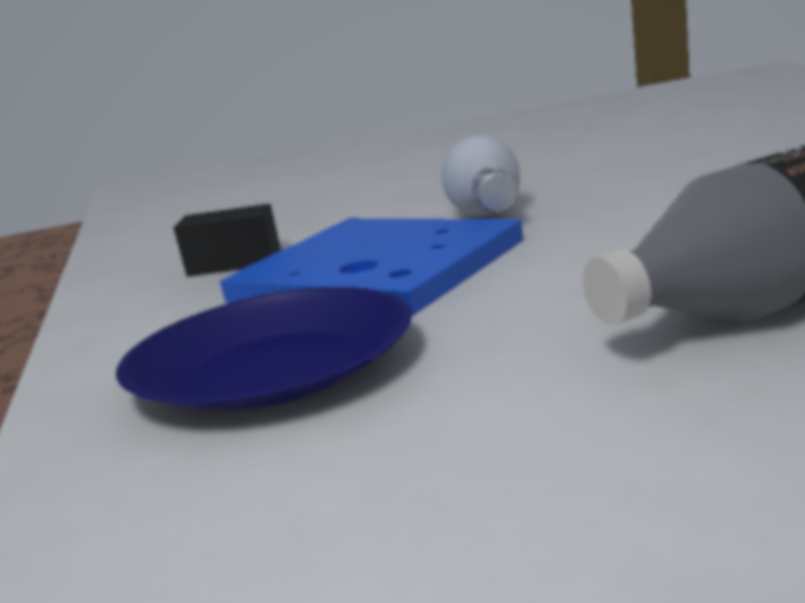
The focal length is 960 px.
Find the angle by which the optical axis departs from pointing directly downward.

71°

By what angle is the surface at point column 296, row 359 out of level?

0°

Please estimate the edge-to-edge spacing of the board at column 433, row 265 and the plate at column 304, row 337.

1 cm

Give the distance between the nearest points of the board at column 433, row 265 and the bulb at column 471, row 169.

1 cm

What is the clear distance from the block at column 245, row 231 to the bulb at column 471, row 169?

12 cm

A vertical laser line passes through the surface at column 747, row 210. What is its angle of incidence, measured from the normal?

49°

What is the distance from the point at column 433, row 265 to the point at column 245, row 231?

16 cm

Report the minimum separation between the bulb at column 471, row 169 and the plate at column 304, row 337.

14 cm

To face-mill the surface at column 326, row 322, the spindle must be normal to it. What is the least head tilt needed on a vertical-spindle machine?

27°

